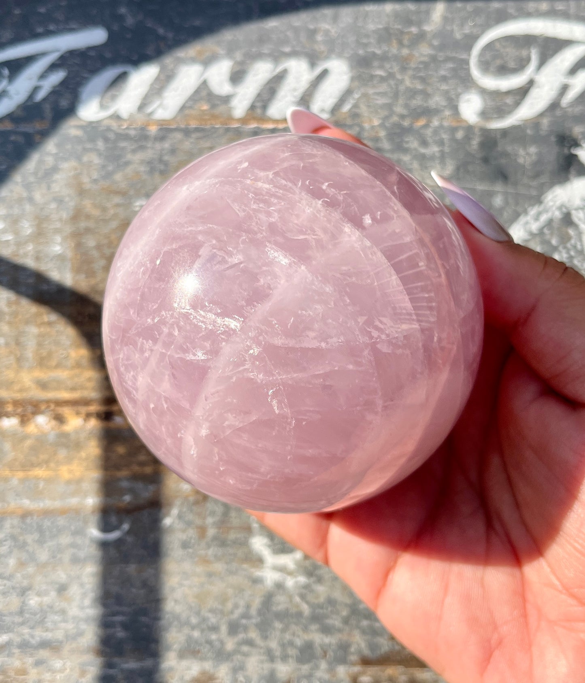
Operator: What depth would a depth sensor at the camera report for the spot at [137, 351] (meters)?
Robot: 0.212 m.
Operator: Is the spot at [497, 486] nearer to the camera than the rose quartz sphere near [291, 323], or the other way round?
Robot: The rose quartz sphere near [291, 323].
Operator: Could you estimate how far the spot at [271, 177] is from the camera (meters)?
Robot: 0.211 m.
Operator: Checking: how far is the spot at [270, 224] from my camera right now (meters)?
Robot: 0.204 m.
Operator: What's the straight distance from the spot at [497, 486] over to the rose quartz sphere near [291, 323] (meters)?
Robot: 0.098 m.
